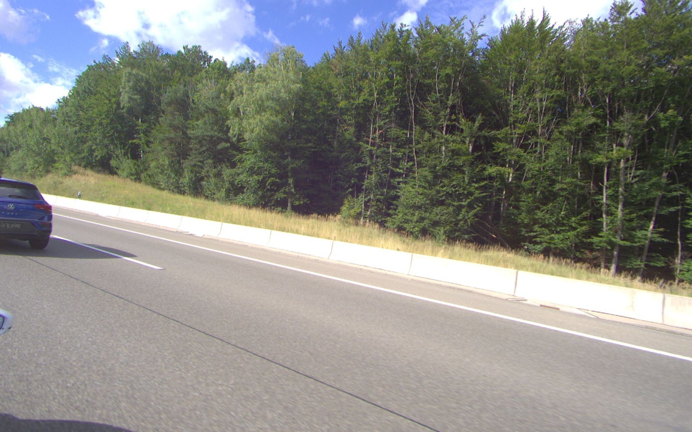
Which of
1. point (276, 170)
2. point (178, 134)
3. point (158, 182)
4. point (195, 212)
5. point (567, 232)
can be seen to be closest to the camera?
point (195, 212)

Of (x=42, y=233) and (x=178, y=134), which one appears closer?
(x=42, y=233)

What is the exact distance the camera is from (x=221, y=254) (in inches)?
480

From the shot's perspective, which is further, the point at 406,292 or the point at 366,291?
the point at 406,292

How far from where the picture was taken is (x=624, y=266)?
35.4m

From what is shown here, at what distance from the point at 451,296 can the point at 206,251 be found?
8422mm

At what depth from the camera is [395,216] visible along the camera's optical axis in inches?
1286

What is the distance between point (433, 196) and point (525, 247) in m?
10.3

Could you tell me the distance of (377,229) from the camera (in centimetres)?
3070

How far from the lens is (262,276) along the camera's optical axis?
8845 mm

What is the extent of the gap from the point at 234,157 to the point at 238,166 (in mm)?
5285

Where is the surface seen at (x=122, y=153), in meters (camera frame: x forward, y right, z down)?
(52.88, -33.44, -10.34)

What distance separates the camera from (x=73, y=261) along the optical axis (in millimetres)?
7627

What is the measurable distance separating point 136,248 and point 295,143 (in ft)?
81.9

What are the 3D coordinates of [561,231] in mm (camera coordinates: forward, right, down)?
(29626, 17850, 447)

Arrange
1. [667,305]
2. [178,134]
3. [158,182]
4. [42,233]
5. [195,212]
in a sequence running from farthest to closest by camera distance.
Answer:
[158,182] → [178,134] → [195,212] → [667,305] → [42,233]

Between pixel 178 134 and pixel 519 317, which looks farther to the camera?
pixel 178 134

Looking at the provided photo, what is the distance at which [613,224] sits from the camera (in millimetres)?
28425

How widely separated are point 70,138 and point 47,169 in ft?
25.9

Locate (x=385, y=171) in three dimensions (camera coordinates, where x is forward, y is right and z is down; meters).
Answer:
(37.78, 4.04, -5.56)

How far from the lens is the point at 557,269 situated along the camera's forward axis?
26.2 meters

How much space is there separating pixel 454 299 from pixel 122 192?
35368mm

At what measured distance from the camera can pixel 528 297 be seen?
10.8 m
